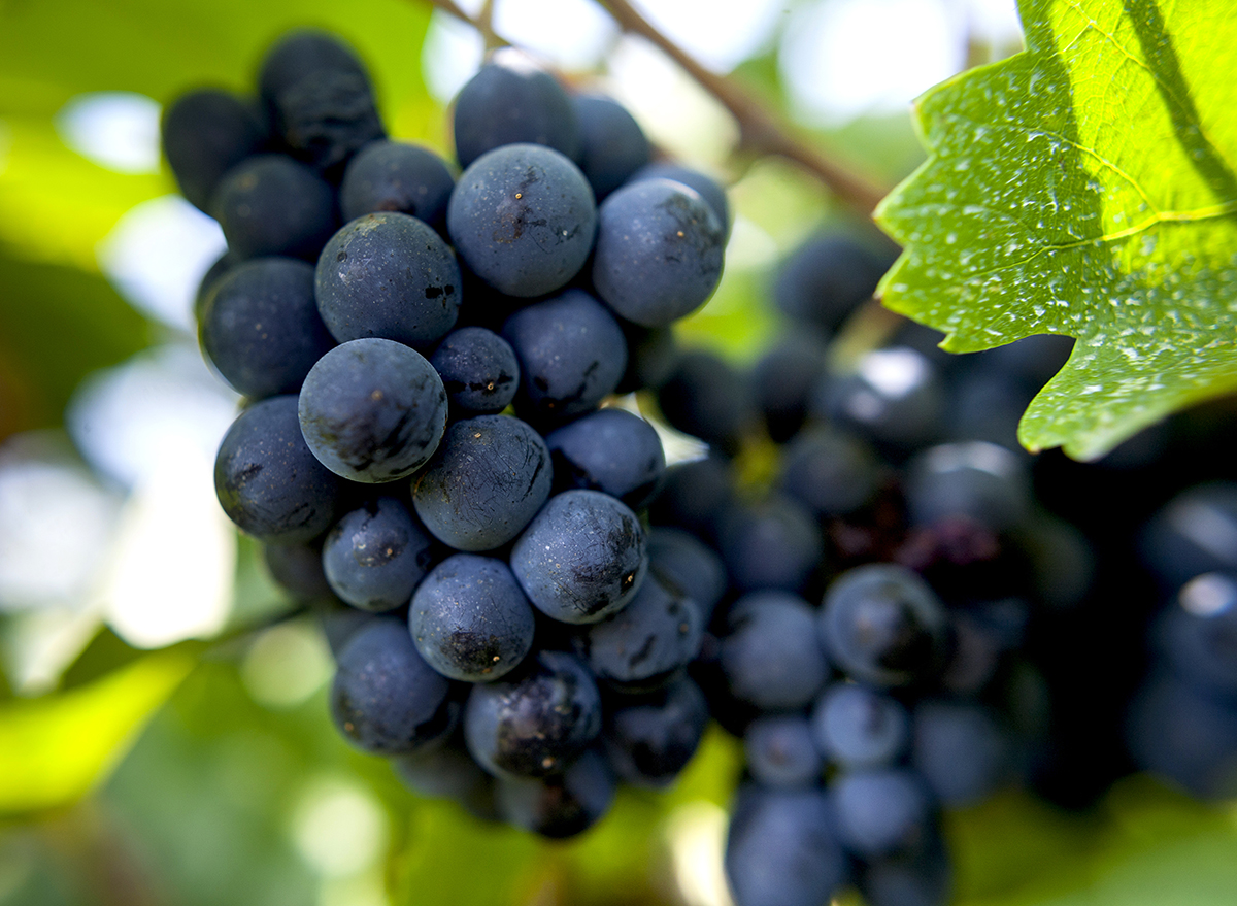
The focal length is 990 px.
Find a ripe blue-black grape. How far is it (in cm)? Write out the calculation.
Location: (522, 220)
Endpoints: (490, 152), (556, 289)
Span in the image = √((556 − 490)² + (289 − 152)²) = 152 px
True span ≈ 1.5 cm
Depth = focal length × true span / span in the image = 990 × 1.5 / 152 = 9.8 cm
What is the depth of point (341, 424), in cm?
8.3
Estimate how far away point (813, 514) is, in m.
0.134
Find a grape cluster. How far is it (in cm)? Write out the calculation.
Location: (460, 414)
Endpoints: (330, 37), (577, 830)
Span in the image = √((577 − 330)² + (830 − 37)²) = 831 px
True span ≈ 8.5 cm
Depth = focal length × true span / span in the image = 990 × 8.5 / 831 = 10.1 cm
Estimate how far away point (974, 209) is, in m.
0.098
